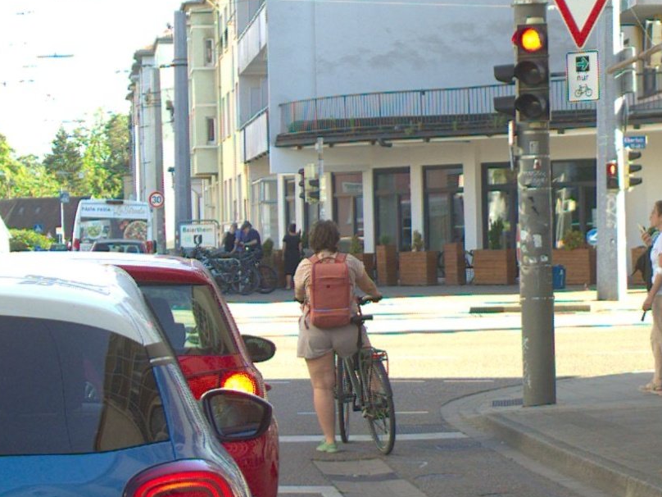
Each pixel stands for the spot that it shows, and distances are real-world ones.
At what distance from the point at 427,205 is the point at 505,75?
13.5 feet

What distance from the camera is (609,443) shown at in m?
18.8

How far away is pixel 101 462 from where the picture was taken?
5699 mm

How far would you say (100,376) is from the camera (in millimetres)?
5785

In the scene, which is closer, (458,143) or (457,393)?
(457,393)

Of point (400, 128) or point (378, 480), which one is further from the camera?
point (400, 128)

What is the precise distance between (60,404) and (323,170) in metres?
72.3

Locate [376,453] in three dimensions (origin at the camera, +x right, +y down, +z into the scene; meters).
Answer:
(0.33, 1.47, 20.27)

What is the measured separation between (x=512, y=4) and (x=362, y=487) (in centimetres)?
5724

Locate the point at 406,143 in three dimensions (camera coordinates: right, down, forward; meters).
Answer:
(1.98, -2.72, 73.57)

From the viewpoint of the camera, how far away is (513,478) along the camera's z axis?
707 inches

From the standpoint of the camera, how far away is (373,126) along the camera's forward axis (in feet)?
243

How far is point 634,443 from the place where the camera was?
1861 cm

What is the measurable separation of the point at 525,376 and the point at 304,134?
45.6 meters

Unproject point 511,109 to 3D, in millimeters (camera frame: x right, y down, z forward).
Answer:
(4763, -3637, 74326)

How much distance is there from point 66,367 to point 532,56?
6900 cm

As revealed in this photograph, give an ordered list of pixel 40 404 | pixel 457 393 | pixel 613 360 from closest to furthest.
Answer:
pixel 40 404 → pixel 457 393 → pixel 613 360

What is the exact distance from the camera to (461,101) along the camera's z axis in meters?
74.2

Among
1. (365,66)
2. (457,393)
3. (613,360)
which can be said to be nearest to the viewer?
(457,393)

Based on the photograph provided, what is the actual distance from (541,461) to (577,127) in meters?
46.8

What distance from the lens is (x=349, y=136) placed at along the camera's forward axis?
6313 centimetres

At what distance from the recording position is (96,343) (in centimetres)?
603

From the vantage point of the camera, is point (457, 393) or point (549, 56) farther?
point (549, 56)
